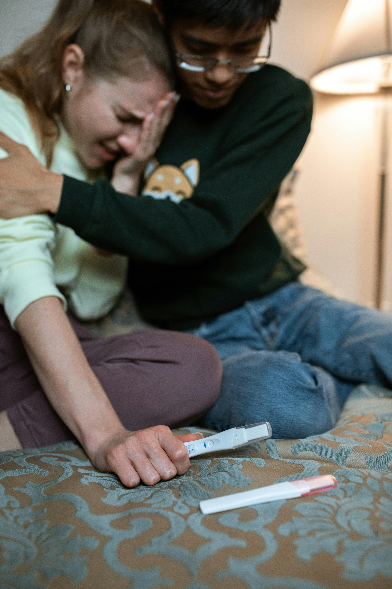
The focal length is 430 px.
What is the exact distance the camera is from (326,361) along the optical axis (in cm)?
89

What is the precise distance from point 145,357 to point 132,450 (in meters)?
0.22

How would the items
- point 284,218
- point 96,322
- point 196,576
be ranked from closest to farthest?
point 196,576, point 96,322, point 284,218

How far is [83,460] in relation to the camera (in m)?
0.56

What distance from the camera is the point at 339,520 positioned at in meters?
0.39

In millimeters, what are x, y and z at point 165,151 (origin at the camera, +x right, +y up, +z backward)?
(-71, 327, -982)

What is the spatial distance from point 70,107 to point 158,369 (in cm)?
55

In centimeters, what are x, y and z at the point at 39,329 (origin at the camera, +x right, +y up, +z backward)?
(-23, -5, -64)

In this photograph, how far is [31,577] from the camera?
1.10 ft

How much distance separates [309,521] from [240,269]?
0.63m

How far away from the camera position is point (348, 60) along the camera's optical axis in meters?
1.41

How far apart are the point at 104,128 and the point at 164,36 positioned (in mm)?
220

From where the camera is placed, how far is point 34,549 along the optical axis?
1.22ft

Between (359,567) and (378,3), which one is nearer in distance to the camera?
(359,567)

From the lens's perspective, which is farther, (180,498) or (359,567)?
(180,498)

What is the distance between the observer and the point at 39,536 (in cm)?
39

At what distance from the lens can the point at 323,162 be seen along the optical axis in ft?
5.86

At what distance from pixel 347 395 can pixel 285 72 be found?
0.71m

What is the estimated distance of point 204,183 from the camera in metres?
0.84

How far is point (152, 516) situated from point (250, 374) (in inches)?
12.8

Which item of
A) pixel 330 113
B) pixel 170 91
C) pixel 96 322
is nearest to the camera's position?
pixel 170 91

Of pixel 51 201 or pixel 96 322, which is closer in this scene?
pixel 51 201

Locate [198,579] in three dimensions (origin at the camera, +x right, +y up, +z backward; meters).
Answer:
(0.00, -0.22, -0.33)
